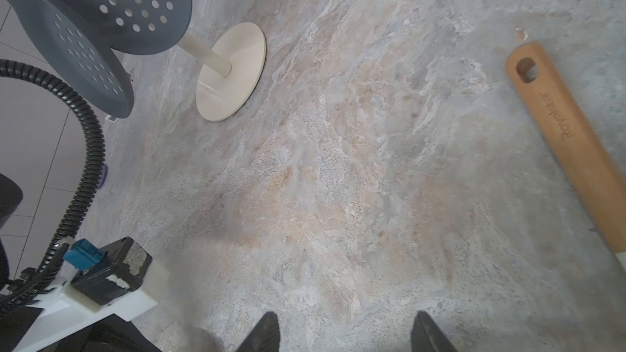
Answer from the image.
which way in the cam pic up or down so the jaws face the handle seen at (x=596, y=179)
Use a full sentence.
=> For the fingers to point right at the handle seen at (x=596, y=179), the wrist-cam view says move up.
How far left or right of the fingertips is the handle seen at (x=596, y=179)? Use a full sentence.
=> Centering the tool tip on the handle seen at (x=596, y=179) calls for a sideways translation of 0.135 m to the right.
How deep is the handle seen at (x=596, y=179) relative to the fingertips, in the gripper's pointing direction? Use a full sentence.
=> To be level with the handle seen at (x=596, y=179), the gripper must still advance 0.060 m.
